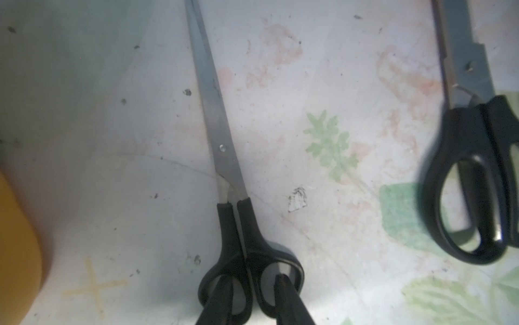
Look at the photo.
What do the fingertips have to move, sideways, up/down and forward/back, to reach the slim black-handled scissors at (x=246, y=259)?
left by 4 mm, up by 12 mm and back by 1 mm

